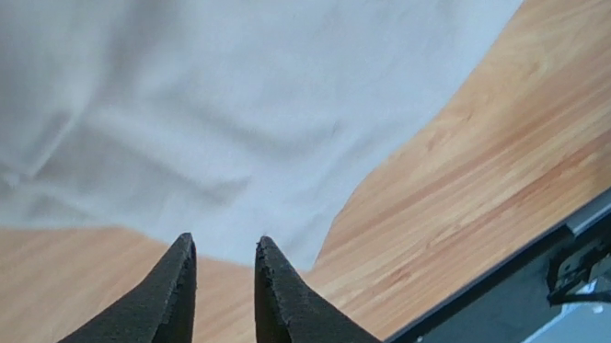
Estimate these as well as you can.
The lateral shift required before the jaws line up with the cloth at (216, 5) is 3 mm to the left.
From where the picture was taken, the cloth at (216, 5) is about 177 mm away.
